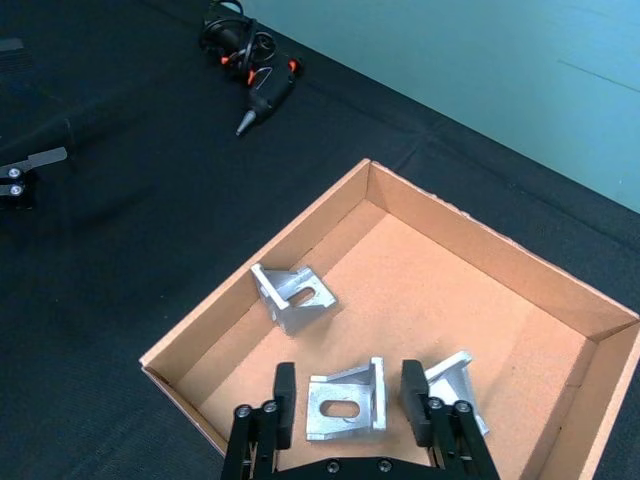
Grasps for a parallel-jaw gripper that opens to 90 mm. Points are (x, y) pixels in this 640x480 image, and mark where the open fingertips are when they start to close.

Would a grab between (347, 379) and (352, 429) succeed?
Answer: No

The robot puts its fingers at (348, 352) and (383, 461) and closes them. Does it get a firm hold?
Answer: Yes

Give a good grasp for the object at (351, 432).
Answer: [[349, 404], [396, 404]]

